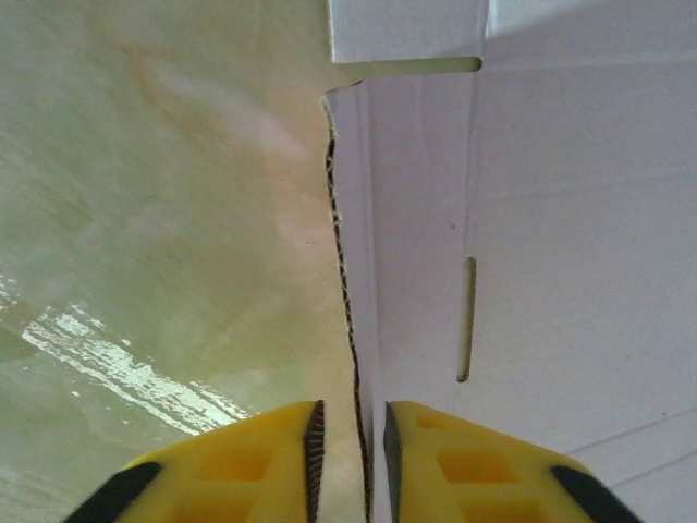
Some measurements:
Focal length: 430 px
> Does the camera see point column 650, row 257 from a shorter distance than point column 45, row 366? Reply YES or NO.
NO
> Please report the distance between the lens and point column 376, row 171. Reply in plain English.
Point column 376, row 171 lies at roughly 9.5 cm from the camera.
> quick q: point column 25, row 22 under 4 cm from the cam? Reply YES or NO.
NO
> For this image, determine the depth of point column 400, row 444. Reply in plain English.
Along the camera's viewing axis, point column 400, row 444 is 7.1 cm out.
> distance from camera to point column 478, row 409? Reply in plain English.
Along the camera's viewing axis, point column 478, row 409 is 13.4 cm out.
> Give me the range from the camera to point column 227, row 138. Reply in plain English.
The z-distance from the camera to point column 227, row 138 is 8.3 cm.
